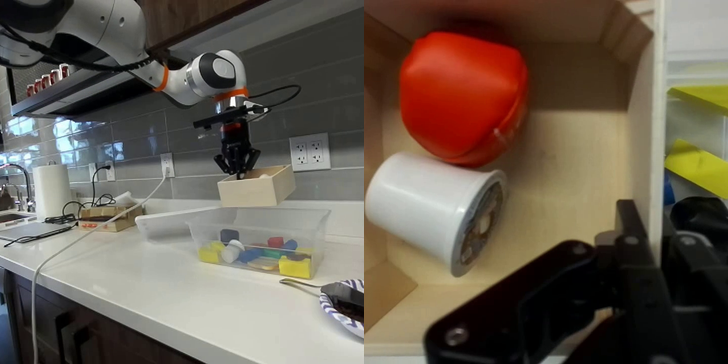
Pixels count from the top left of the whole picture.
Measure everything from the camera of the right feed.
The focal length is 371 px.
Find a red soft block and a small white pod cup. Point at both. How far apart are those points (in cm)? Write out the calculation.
Red soft block: at (460, 97), depth ~ 14.3 cm
Small white pod cup: at (420, 200), depth ~ 15.2 cm
Difference in the image plane ~ 4.5 cm
Depth difference = 15.2 - 14.3 = 0.9 cm
Distance = sqrt(difference in the image plane**2 + depth difference**2) = sqrt(4.5**2 + 0.9**2) = 4.6 cm
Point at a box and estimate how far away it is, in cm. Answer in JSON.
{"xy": [572, 157], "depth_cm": 19.2}
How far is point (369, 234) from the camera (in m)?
0.182
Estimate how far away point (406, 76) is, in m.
0.142
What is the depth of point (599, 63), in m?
0.187
